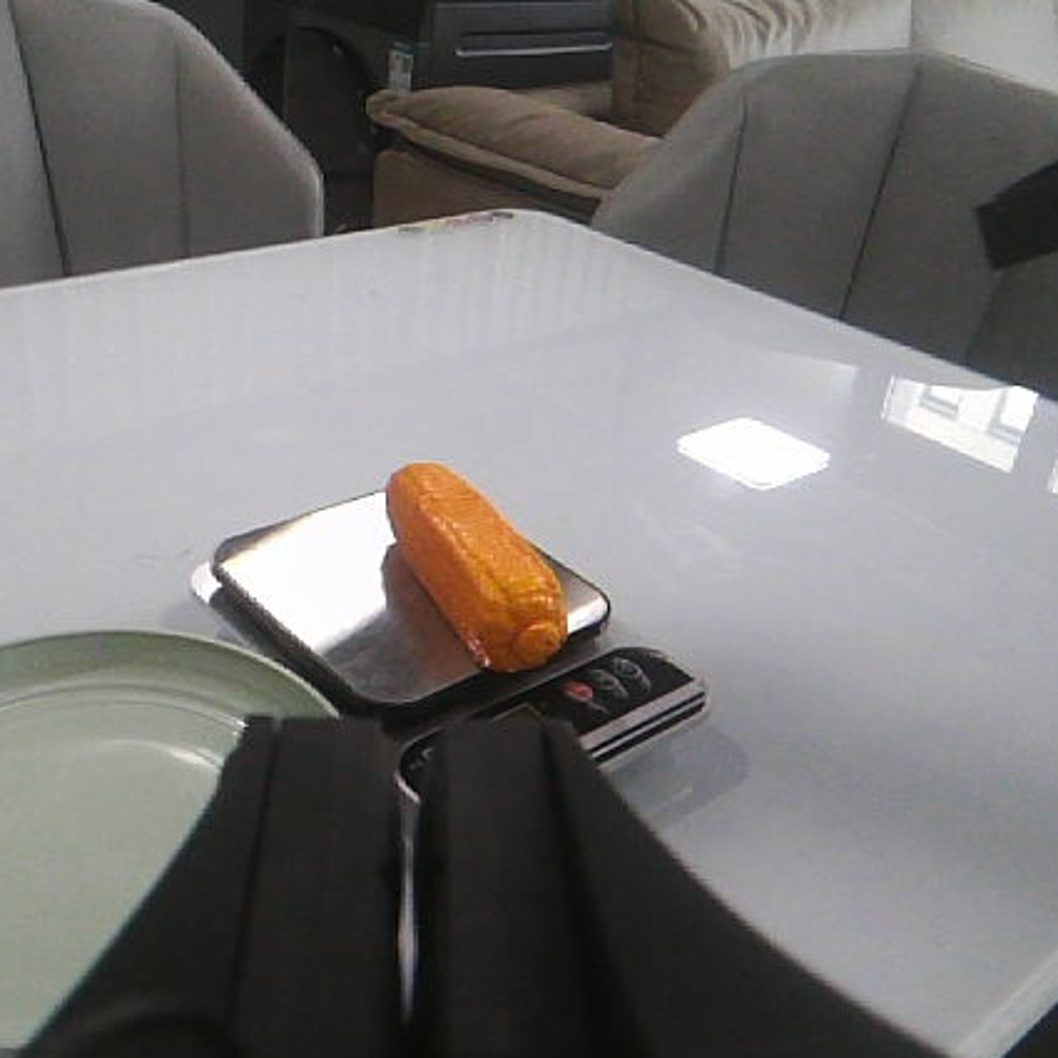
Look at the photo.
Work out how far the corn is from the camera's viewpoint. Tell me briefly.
Close to 47.3cm.
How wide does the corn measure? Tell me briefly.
I'd estimate 4.3cm.
